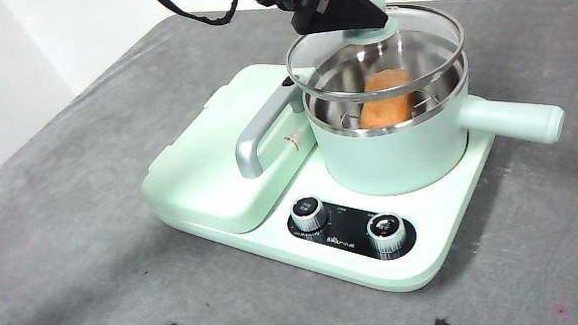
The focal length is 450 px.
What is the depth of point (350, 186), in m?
0.466
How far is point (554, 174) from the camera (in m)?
0.477
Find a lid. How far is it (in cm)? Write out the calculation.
Pixel: (320, 69)
Opposite edges: (299, 85), (459, 26)
Span in the image = √((459 - 299)² + (85 - 26)²) = 171 px
True span ≈ 15.4 cm
Depth = focal length · true span / span in the image = 450 · 15.4 / 171 = 40.5 cm
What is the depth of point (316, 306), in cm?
45.9
